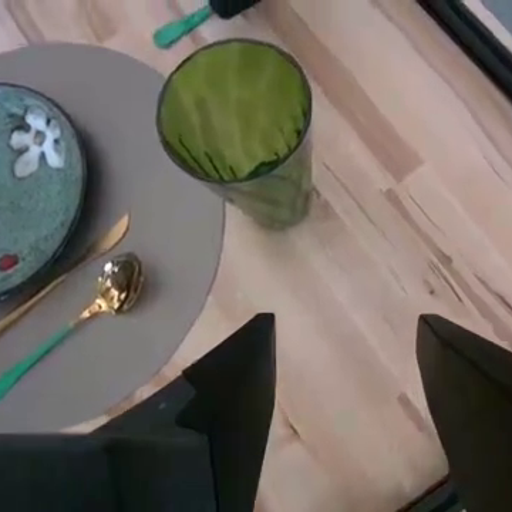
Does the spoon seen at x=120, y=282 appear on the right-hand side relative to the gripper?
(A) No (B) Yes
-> A
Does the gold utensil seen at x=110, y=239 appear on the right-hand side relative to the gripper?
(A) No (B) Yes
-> A
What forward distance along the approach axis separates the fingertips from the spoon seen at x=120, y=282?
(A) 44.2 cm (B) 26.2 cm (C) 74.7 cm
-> B
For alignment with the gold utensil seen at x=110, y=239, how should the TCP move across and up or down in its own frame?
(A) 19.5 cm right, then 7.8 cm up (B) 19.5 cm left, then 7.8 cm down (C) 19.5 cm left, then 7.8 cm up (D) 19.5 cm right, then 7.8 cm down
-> B
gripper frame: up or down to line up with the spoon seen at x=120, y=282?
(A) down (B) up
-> A
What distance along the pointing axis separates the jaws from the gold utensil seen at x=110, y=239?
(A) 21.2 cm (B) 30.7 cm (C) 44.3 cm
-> B
